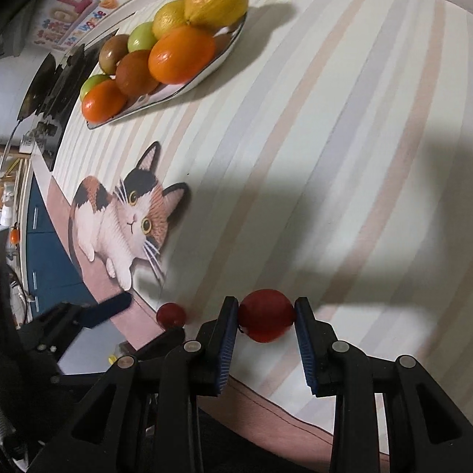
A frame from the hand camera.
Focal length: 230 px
Is the larger red fruit located at 266,314 thinner than 2 in in width? Return a boolean.
=> True
camera frame: the location of the larger red fruit located at 266,314 relative to the white plate located at 209,72, as left/right, up/down, forward/back distances? (in inches)
=> 1.9 in right, 7.4 in down and 1.2 in back
